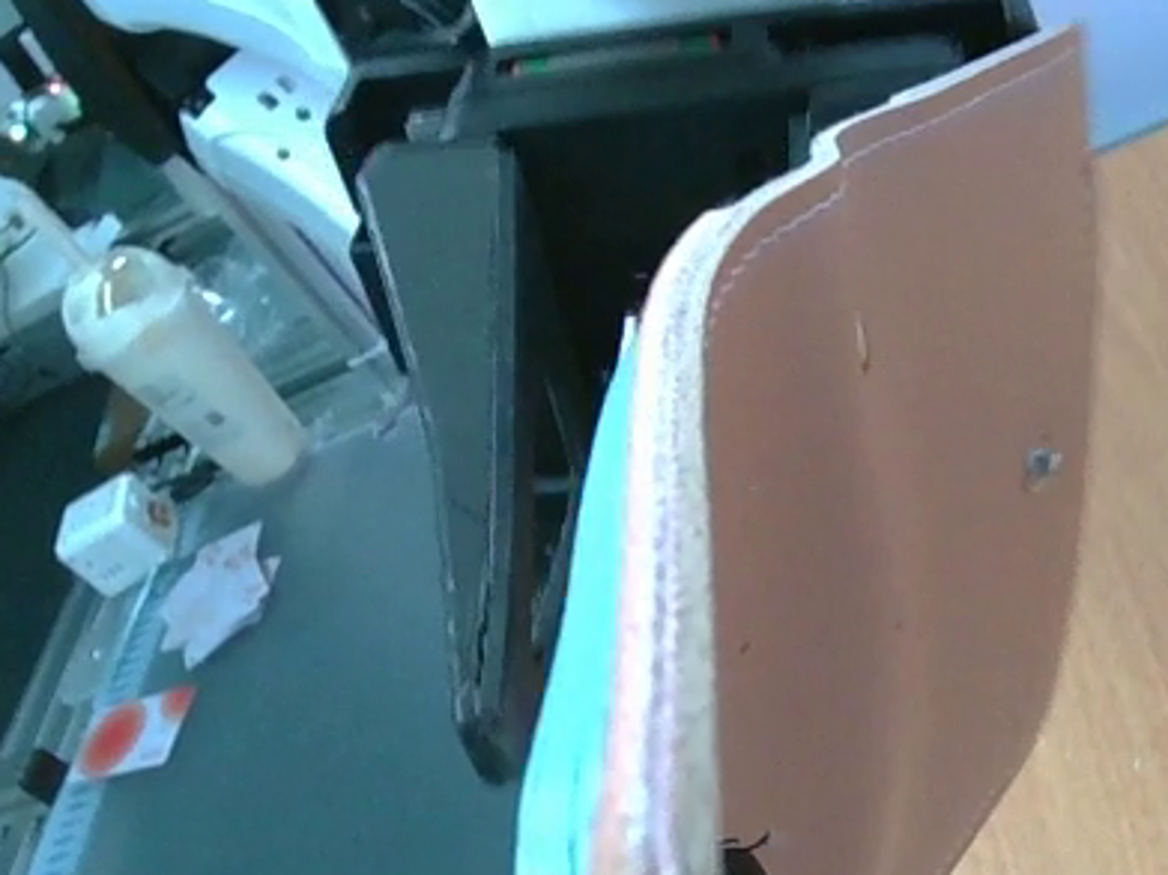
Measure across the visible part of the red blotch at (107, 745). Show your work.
Physical span ~ 5.1 cm
Endpoints: (89, 774), (137, 702)
Span in pixels = sqrt((137 - 89)**2 + (774 - 702)**2) = 87 px
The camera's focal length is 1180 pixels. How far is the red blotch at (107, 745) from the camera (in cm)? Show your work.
Distance from the camera = focal length * physical span / span in pixels = 1180 * 5.1 / 87 = 69.2 cm
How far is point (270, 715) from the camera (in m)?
0.676
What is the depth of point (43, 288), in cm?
126.5
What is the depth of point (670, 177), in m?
0.157
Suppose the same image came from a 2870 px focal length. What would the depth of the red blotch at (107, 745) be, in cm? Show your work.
Distance from the camera = focal length * physical span / span in pixels = 2870 * 5.1 / 87 = 168.2 cm
